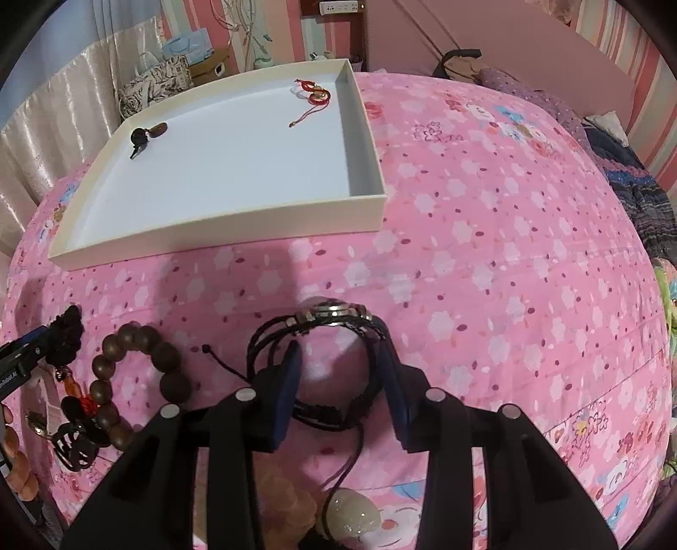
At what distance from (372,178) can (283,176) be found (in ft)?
0.242

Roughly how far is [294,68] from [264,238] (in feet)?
0.775

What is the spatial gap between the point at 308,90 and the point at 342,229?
18.5cm

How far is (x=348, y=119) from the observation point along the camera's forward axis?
0.210 metres

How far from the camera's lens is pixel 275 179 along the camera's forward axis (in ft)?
0.613

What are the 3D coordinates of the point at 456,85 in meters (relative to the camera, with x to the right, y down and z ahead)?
(0.159, -0.259, 0.254)

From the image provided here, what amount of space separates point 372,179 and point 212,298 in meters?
0.125

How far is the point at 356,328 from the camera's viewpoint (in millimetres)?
133

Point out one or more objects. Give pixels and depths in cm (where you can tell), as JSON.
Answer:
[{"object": "wooden bead bracelet", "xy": [127, 372]}, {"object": "pale stone pendant", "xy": [351, 512]}, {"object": "dark pendant", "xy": [146, 136], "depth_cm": 22.8}, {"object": "white tray", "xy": [212, 229], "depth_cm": 14.5}, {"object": "orange bead charm", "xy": [72, 389]}, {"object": "red cord charm", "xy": [313, 95]}]

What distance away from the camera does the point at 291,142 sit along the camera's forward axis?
20.5 centimetres

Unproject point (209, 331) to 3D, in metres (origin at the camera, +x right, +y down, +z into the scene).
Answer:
(-0.078, 0.032, 0.141)

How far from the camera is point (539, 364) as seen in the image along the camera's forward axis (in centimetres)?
11.8

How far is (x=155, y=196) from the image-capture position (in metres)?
0.193

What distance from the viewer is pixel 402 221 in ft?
0.535

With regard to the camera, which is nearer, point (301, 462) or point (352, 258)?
point (301, 462)

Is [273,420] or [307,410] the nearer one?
[273,420]

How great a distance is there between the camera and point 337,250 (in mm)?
160

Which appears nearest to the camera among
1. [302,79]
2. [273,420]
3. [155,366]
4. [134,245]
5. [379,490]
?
[273,420]
